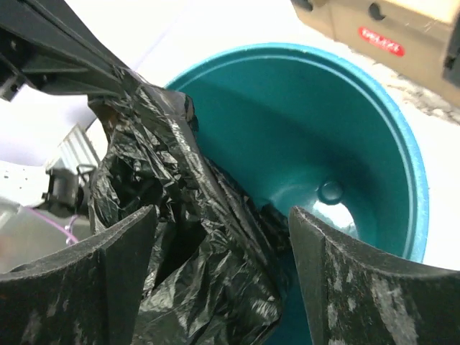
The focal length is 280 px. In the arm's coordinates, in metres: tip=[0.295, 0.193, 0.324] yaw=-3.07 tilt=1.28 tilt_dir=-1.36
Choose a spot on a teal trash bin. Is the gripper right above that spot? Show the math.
Teal trash bin: pixel (307, 132)
Where the gripper would land: (320, 258)
Gap right in the picture ≈ 0.025 m (as if seen from straight overhead; perspective puts the point's pixel left of the landing spot)
Gap up in the picture ≈ 0.127 m
Picture right, in the arm's axes = (cos(yaw), sin(yaw)) = (cos(-3.07), sin(-3.07)) = (-0.997, -0.072)
Picture up, in the arm's axes = (-sin(yaw), cos(yaw)) = (0.072, -0.997)
Move = gap right × picture right + gap up × picture up = 0.025 × (-0.997, -0.072) + 0.127 × (0.072, -0.997) = (-0.016, -0.128) m
New position = tip + move = (0.295, 0.193) + (-0.016, -0.128) = (0.279, 0.065) m
Length of the move = √((-0.016)² + (-0.128)²) = 0.129 m
Lined up (within 0.02 m)? 0.129 ≥ 0.02, so no
